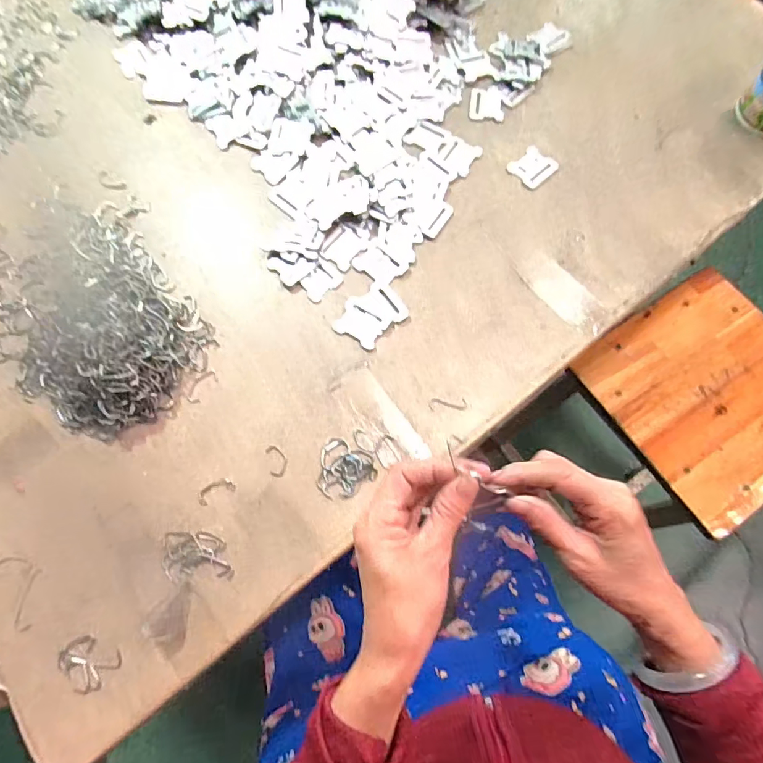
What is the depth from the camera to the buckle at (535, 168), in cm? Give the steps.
Opposite edges: (521, 184), (552, 158)
True size across the line of sight ≈ 5.0 cm
Apparent size = √((552 − 521)² + (184 − 158)²) = 40 px
Focal length ≈ 450 px
Depth = focal length × true size ÷ apparent size = 450 × 5.0 ÷ 40 = 56.2 cm
